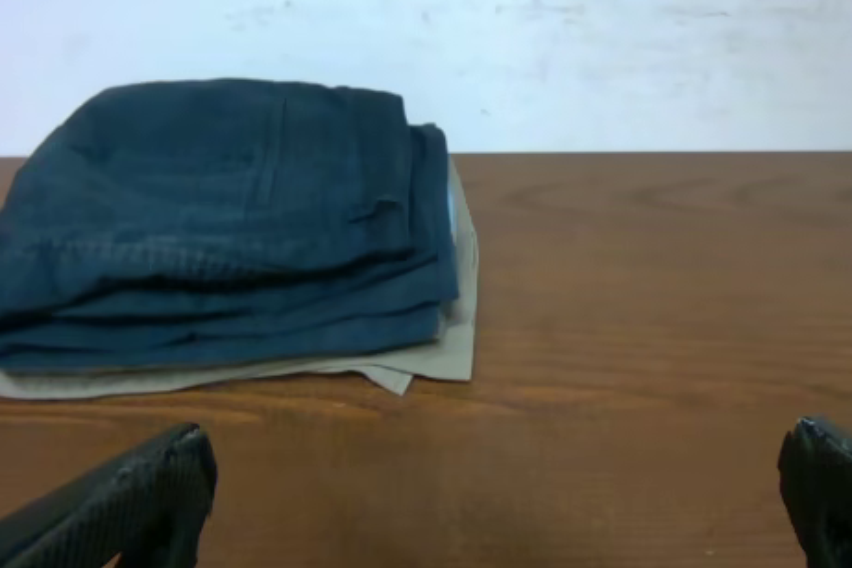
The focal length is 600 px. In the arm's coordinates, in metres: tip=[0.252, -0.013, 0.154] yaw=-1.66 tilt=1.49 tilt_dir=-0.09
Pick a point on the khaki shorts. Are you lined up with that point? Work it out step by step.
Khaki shorts: pixel (220, 374)
Where the gripper would land if it went straight down: below the image
Gap right in the image ≈ -0.145 m
Gap up in the image ≈ 0.178 m
Image right, in the arm's axes = (cos(yaw), sin(yaw)) = (cos(-1.66), sin(-1.66)) = (-0.089, -0.996)
Image up, in the arm's axes = (-sin(yaw), cos(yaw)) = (0.996, -0.089)
Move = gap right · image right + gap up · image up = -0.145 · (-0.089, -0.996) + 0.178 · (0.996, -0.089) = (0.190, 0.129) m
Goal = tip + move = (0.252, -0.013) + (0.190, 0.129) = (0.442, 0.116) m
Length of the move = √(0.190² + 0.129²) = 0.230 m
Lined up (within 0.02 m)? 0.230 ≥ 0.02, so no
